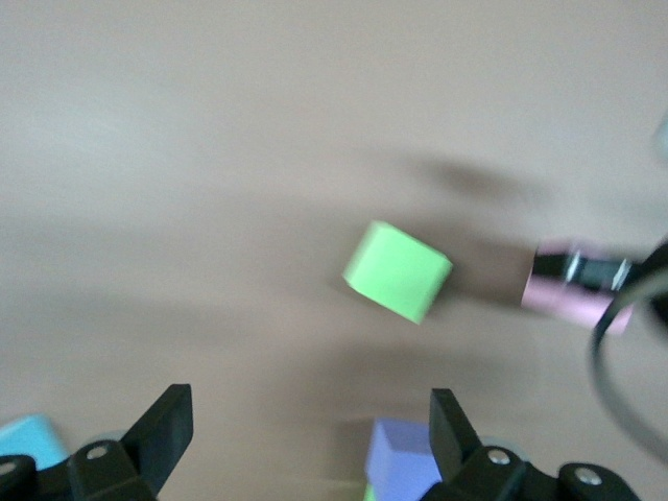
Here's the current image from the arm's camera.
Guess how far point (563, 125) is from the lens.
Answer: The depth is 39.1 cm.
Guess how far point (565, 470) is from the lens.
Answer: The depth is 9.9 cm.
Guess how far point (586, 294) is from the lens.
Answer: The depth is 30.6 cm.
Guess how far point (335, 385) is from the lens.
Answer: The depth is 40.0 cm.
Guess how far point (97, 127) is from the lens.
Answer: The depth is 36.0 cm.
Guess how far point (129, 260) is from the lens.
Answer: The depth is 37.4 cm.
